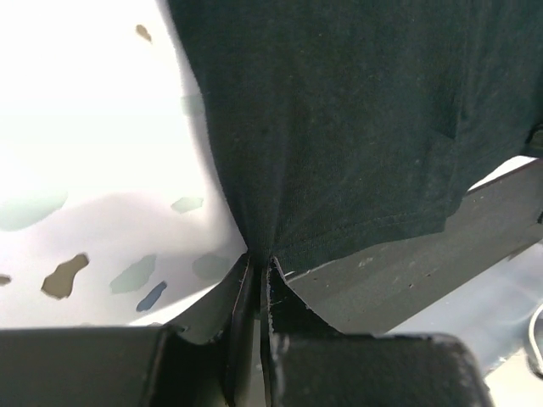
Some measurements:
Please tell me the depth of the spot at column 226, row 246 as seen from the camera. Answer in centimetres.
13.9 cm
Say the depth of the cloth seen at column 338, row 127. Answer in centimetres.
13.8 cm
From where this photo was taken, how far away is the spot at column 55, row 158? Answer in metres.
0.090 m
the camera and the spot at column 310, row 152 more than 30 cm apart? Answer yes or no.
No
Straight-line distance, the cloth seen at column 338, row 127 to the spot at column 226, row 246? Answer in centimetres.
6.8 cm
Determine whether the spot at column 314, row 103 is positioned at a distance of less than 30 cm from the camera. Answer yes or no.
Yes
